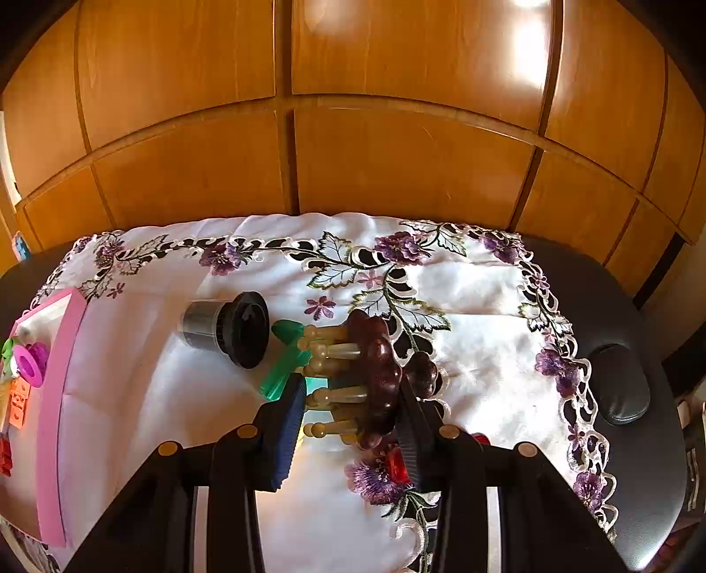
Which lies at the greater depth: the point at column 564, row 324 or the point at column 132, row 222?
The point at column 132, row 222.

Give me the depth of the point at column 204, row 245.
29.5 centimeters.

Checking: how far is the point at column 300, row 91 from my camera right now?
25.6 centimeters.

